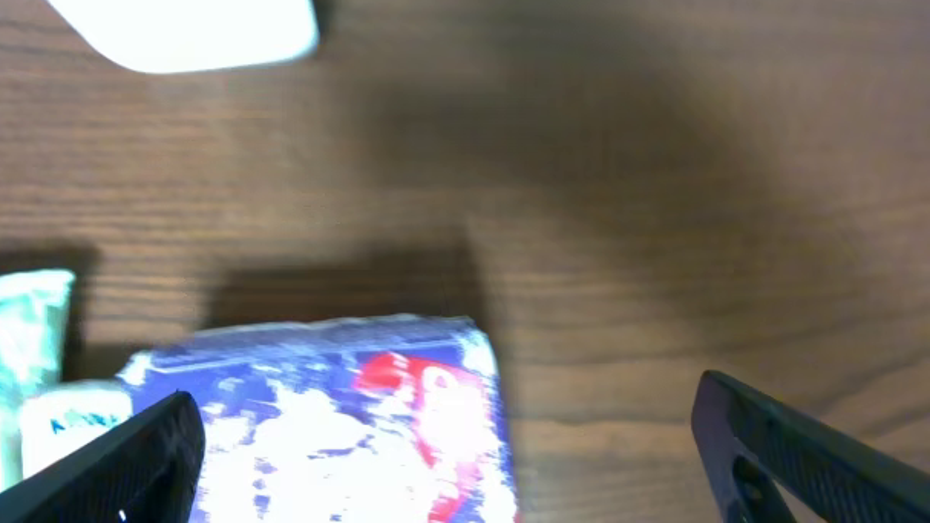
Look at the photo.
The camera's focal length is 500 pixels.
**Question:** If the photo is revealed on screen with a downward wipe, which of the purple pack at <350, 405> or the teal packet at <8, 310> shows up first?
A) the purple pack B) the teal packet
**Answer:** B

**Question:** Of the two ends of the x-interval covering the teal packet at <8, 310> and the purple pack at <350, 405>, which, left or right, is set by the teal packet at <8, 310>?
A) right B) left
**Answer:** B

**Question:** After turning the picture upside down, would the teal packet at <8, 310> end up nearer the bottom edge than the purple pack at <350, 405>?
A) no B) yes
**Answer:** B

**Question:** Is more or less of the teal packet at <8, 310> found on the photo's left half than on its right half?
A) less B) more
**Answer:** B

